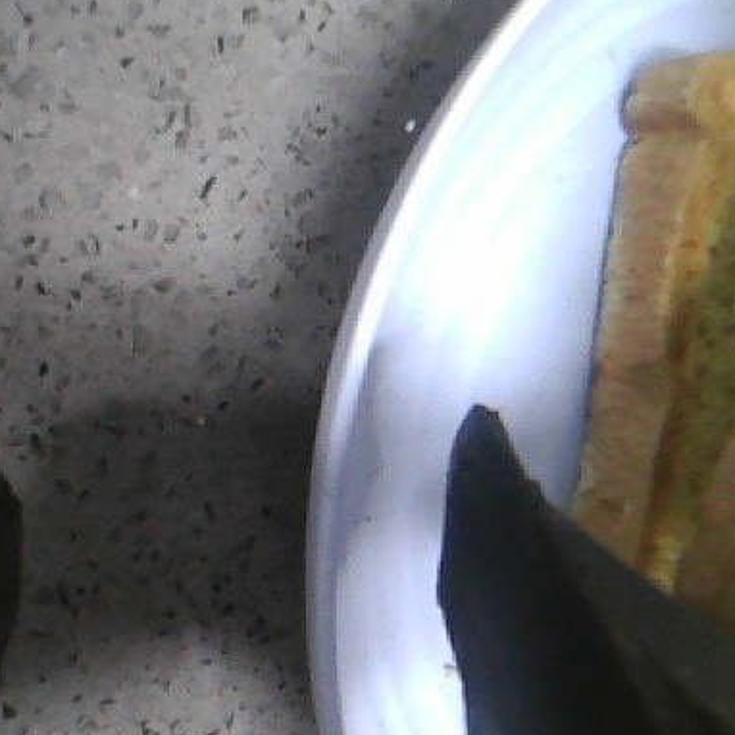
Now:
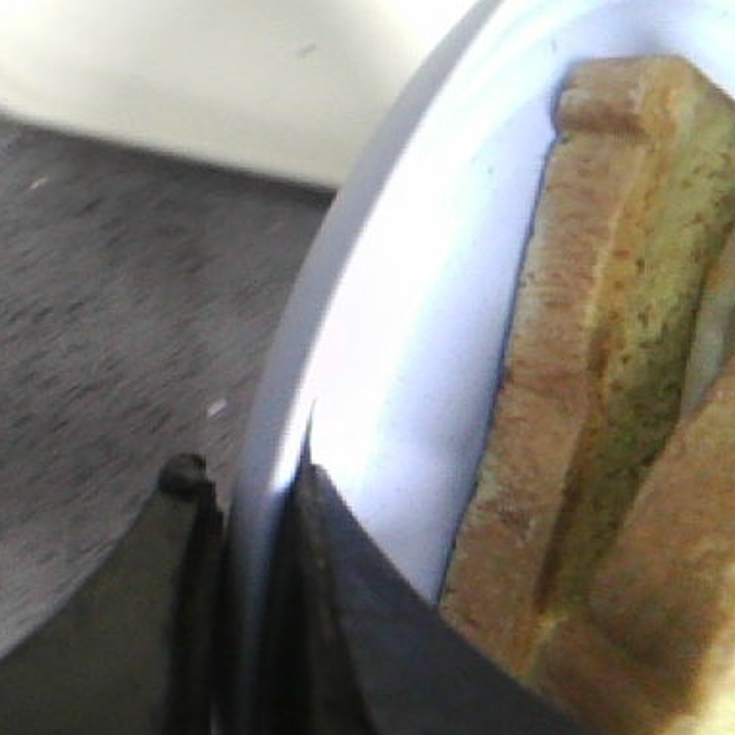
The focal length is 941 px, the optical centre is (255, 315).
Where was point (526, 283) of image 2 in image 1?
moved
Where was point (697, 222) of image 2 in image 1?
moved
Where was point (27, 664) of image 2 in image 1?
on the gripper
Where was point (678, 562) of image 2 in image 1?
moved
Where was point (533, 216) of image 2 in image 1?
moved
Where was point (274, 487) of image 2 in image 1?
moved
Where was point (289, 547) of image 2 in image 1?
on the gripper
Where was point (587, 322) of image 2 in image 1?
moved
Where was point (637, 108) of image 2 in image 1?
moved
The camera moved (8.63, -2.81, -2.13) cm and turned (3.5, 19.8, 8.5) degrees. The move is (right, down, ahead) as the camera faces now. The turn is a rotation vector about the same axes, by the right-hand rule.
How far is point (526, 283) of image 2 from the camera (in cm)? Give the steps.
In image 1: it moved, so can't triangulate
Depth by eye ≈ 15.9 cm
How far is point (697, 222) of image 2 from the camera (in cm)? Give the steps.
In image 1: it moved, so can't triangulate
Depth by eye ≈ 15.4 cm
